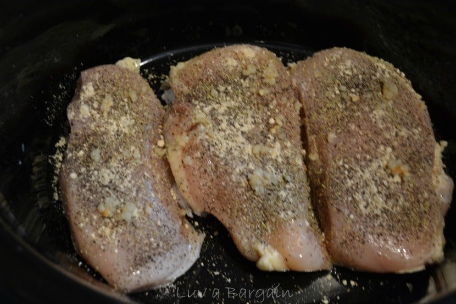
Prompt: Which sits in front relative to the camera, the surface at (156, 180) or the surface at (239, 12)?
(1) the surface at (156, 180) (2) the surface at (239, 12)
Response: 1

Prompt: How far is the raw chicken breast near (124, 183) from where the picture was taken?
(1) 38.2 cm (2) 65.9 cm
Response: 1

Prompt: Along the viewing direction, how far away is the surface at (209, 178)?
(1) 74.6 cm (2) 38.7 cm
Response: 2

Prompt: What's the depth of the second chicken breast near (245, 155) in this frame?
(1) 38.9 cm (2) 25.5 cm (3) 11.0 cm (4) 16.7 cm
Response: 1

Prompt: If you stretched a string from the surface at (209, 178) straight to the raw chicken breast near (124, 183), how long would it be?
(1) 24.0 cm (2) 5.7 cm (3) 11.7 cm
Response: 2

